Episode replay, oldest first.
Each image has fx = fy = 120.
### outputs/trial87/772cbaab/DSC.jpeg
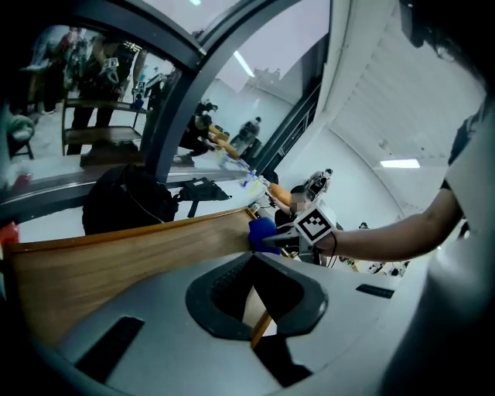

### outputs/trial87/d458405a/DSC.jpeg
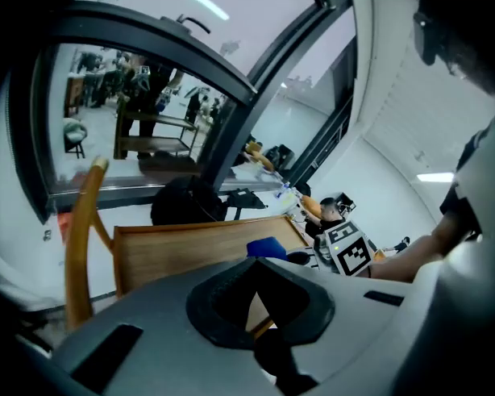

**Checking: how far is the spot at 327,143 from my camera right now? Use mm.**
~1682 millimeters

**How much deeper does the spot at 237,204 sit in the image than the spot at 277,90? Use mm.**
~449 millimeters

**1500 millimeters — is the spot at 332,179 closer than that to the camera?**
no

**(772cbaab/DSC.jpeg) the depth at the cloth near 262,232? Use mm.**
~326 millimeters

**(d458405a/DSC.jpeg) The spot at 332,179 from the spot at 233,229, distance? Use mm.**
~3375 millimeters

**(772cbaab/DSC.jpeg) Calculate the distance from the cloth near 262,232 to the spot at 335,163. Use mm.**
~3651 millimeters

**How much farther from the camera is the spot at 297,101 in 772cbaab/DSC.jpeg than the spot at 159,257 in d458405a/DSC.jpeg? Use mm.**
1310 millimeters

